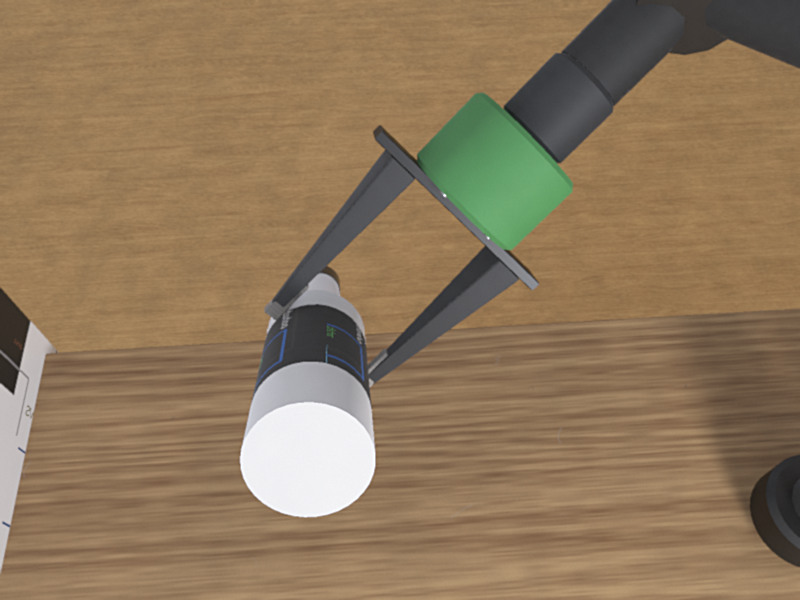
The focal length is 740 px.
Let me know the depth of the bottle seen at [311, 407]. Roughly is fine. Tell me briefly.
Close to 322 mm.

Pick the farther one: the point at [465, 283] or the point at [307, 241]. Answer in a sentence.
The point at [307, 241] lies farther out.

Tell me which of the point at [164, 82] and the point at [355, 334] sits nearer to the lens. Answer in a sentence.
The point at [355, 334] is the nearer one.

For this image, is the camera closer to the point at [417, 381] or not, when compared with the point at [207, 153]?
yes

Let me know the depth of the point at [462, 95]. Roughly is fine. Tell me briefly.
Looks like 1581 mm.

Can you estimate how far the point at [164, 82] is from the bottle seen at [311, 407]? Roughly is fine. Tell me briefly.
Roughly 1468 mm.

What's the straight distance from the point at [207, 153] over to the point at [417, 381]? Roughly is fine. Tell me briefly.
About 1091 mm.

